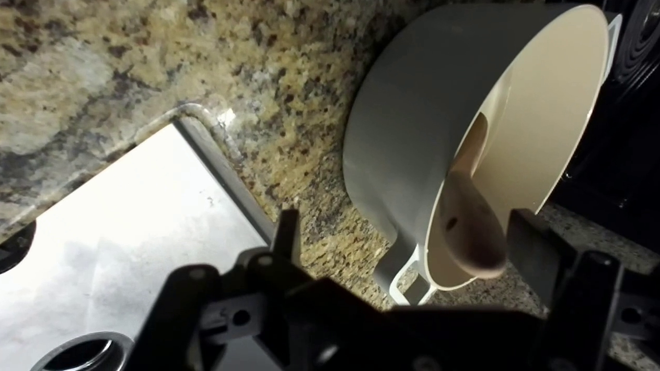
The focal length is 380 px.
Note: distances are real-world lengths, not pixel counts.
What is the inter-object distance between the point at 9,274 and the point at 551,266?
17.05 inches

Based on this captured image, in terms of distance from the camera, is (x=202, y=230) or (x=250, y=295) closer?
(x=250, y=295)

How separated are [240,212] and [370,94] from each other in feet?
0.86

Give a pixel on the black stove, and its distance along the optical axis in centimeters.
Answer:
(620, 179), 57.1 centimeters

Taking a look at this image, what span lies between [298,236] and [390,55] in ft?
0.63

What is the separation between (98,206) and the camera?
0.37m

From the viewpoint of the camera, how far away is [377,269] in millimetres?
275

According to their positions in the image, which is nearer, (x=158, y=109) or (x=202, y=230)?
(x=158, y=109)

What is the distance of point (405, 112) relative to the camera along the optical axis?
259mm

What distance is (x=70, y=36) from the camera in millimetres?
174

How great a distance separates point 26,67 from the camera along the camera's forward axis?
0.17 meters

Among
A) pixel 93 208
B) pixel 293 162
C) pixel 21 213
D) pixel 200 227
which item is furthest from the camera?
pixel 200 227

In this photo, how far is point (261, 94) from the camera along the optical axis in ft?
0.82

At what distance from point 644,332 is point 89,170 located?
0.25 m

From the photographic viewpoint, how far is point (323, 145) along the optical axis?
0.31m

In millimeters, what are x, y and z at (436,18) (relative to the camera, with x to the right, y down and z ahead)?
(80, -126, 287)

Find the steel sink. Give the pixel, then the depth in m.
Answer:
[153,205], 0.406 m

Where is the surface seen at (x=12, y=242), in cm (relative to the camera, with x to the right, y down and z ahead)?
(-26.0, 4.7, 31.8)

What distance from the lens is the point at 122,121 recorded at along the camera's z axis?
20.5cm
